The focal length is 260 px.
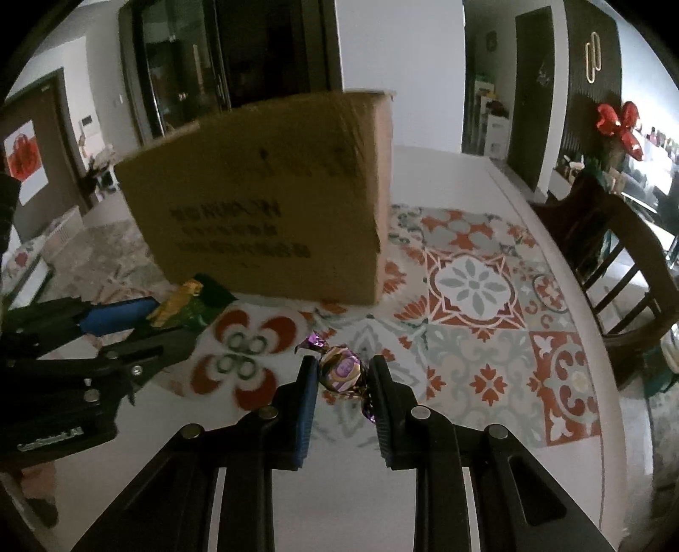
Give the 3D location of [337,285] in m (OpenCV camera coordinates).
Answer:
(-0.004, -0.005, 0.195)

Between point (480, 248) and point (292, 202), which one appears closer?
point (292, 202)

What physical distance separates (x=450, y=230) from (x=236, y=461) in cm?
29.3

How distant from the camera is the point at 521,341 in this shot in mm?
171

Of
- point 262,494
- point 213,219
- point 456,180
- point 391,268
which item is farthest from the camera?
point 456,180

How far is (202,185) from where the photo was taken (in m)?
0.15

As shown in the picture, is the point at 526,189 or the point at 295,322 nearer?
the point at 295,322

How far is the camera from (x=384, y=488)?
0.12m

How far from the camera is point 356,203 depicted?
0.459 ft

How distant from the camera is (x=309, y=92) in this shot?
1158mm

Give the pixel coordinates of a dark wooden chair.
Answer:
[645, 241]

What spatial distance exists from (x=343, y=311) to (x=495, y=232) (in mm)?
213

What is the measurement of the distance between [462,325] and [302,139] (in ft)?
0.56

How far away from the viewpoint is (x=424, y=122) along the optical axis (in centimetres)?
104.4

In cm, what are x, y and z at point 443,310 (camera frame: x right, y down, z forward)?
(8.1, 1.5, 20.0)

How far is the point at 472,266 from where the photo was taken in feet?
0.77

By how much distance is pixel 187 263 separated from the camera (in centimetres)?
21.2

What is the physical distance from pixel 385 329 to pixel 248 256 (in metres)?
0.12

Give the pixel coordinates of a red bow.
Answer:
[618,125]
